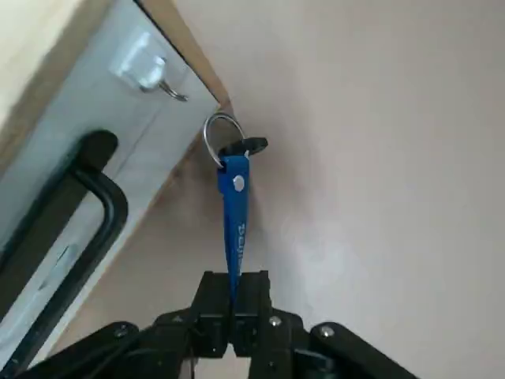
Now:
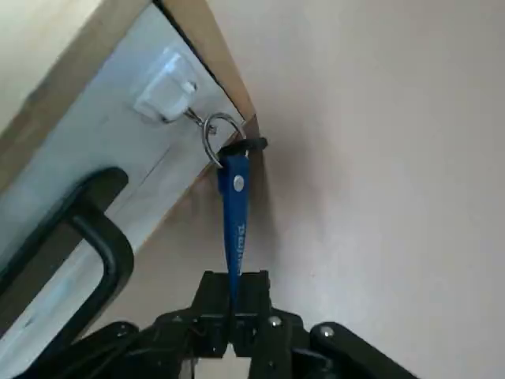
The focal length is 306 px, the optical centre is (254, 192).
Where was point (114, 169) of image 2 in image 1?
[105, 131]
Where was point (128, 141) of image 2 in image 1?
[115, 108]
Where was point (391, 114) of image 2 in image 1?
[349, 85]
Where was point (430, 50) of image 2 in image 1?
[377, 26]
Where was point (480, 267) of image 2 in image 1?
[439, 213]
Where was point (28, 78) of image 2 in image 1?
[39, 47]
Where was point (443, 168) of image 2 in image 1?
[399, 128]
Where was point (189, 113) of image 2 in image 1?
[164, 86]
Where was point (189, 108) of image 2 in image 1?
[163, 81]
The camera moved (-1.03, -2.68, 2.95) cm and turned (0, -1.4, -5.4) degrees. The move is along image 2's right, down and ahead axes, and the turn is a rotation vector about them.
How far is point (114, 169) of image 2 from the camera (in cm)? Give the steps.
Same point in image 1: (105, 131)
Lens distortion: small
Corrected for the turn = (105, 131) rotated by (0, 1.4, 5.4) degrees = (120, 118)
Shift in y = 118 - 169 = -51 px
Pixels from centre = 118 - 192 = -74 px
Depth = (focal length * move down - pixels from centre * move ahead) / shift = (306 * (-2.68) - (-74) * 2.95) / (-51) = (-820.08 - (-218.3)) / (-51) = -601.78 / (-51) = 11.8 cm
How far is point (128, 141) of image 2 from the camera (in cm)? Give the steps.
Same point in image 1: (115, 108)
Lens distortion: small
Corrected for the turn = (115, 108) rotated by (0, 1.4, 5.4) degrees = (132, 97)
Shift in y = 97 - 141 = -44 px
Pixels from centre = 97 - 192 = -95 px
Depth = (focal length * move down - pixels from centre * move ahead) / shift = (306 * (-2.68) - (-95) * 2.95) / (-44) = (-820.08 - (-280.25)) / (-44) = -539.83 / (-44) = 12.3 cm
